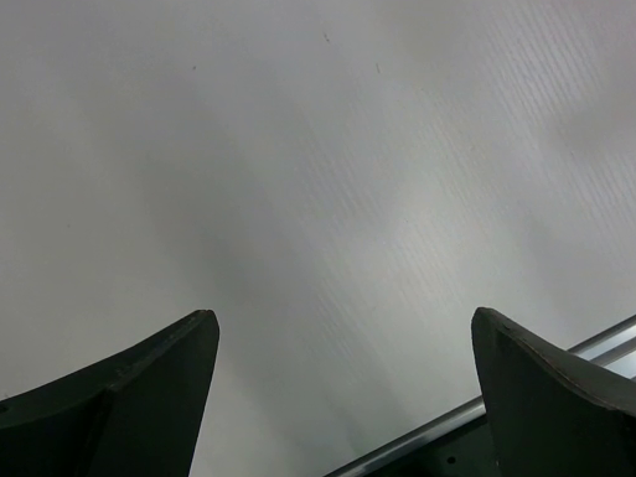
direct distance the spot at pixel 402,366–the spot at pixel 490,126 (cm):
17.8
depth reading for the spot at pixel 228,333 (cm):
35.0
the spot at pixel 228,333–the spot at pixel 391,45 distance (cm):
22.4
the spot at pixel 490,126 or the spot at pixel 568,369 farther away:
spot at pixel 490,126
